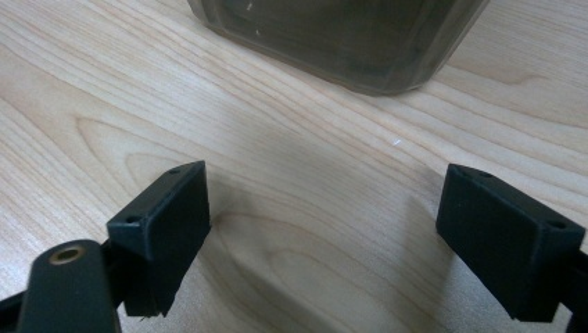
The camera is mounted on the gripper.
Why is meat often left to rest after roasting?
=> Resting lets the juices settle so that less of them run out when the meat is cut.
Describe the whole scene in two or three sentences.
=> A light wood-grain surface fills most of the view, with the two black jaws of a gripper reaching in from the lower left and right. At the top, a smoky grey, see-through object with rounded corners is partly cut off by the edge of the photo. The space between the jaws is empty apart from the bare surface.
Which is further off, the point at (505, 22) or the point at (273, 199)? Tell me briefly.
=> The point at (505, 22) is further away.
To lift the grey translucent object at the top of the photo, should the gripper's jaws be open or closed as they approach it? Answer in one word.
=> Open
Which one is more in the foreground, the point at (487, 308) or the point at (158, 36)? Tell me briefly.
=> Pretty sure it's the point at (487, 308).
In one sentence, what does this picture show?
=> It shows an open black gripper over a pale wood-grain surface, with a grey translucent container-like object partly visible at the top.
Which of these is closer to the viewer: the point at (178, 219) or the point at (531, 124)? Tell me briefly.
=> The point at (178, 219) is closer.
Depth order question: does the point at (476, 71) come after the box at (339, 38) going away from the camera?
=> yes
